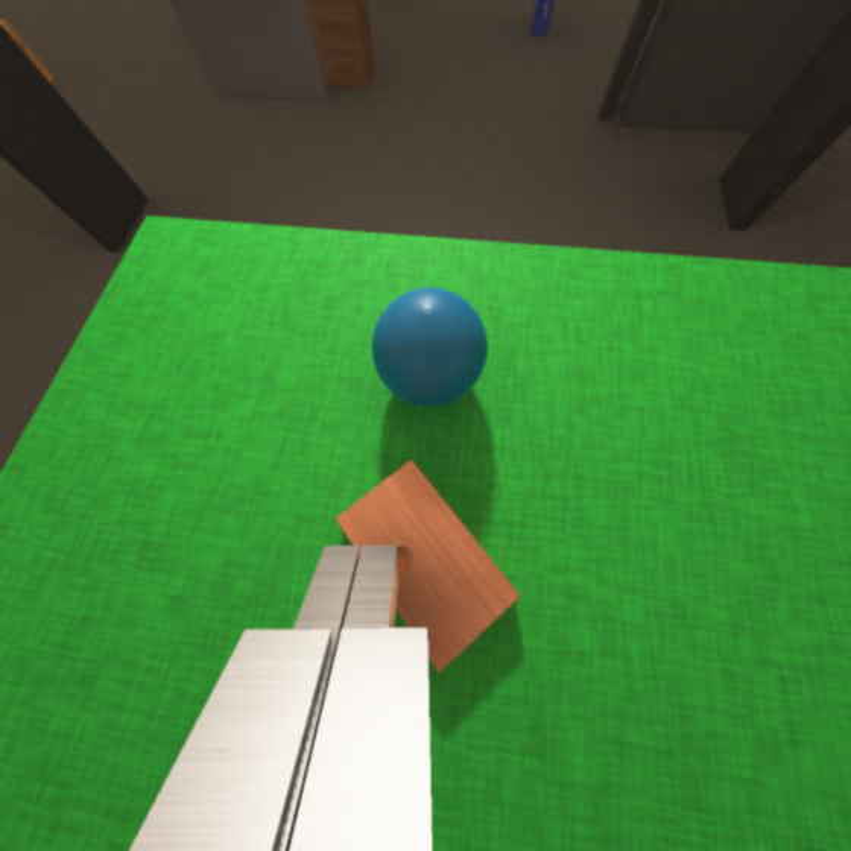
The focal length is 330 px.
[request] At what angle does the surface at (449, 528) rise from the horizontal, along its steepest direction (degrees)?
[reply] 0 deg
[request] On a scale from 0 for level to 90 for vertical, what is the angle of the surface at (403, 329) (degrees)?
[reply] 25 deg
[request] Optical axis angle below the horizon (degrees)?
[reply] 71 deg
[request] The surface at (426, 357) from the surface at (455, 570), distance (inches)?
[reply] 4.2 inches
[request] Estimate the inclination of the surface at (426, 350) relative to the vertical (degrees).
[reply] 56 deg
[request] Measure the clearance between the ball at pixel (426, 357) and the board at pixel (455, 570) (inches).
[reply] 1.2 inches
